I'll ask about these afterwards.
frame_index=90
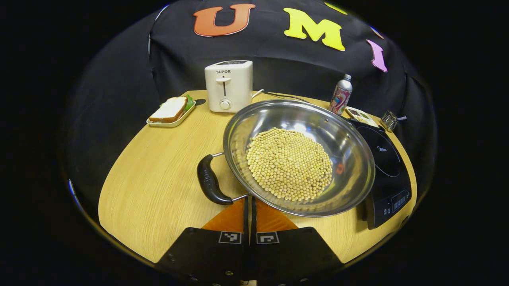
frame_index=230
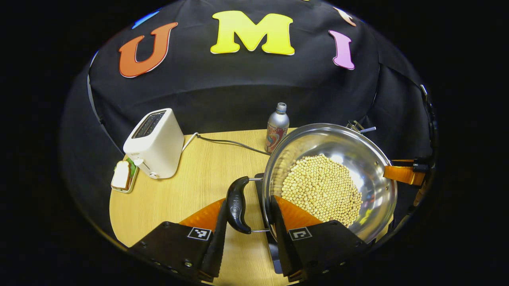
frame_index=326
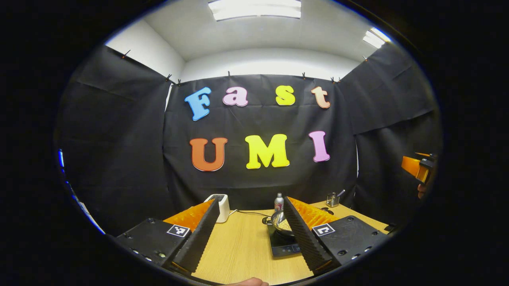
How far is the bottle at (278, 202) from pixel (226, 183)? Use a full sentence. The estimated distance from pixel (226, 183) to the bottle at (278, 202) is 47cm.
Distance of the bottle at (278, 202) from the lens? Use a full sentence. Along the camera's viewing axis, the bottle at (278, 202) is 66cm out.
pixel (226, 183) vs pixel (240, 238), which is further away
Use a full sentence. Comparing pixel (226, 183) with pixel (240, 238), the object at greater depth is pixel (226, 183).
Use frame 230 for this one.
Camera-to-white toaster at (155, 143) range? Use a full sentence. The estimated depth of the white toaster at (155, 143) from the camera is 25cm.
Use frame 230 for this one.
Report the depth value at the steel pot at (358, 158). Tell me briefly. The steel pot at (358, 158) sits 21cm from the camera.
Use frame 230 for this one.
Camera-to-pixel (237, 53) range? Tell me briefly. The distance between the lens and pixel (237, 53) is 37cm.
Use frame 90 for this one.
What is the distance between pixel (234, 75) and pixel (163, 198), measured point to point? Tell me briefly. The 3D distance between pixel (234, 75) and pixel (163, 198) comes to 31cm.
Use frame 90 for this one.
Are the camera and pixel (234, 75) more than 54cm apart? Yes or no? no
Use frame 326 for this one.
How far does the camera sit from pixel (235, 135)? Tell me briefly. Pixel (235, 135) is at a depth of 100cm.
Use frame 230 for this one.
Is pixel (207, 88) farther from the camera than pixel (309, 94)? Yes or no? no
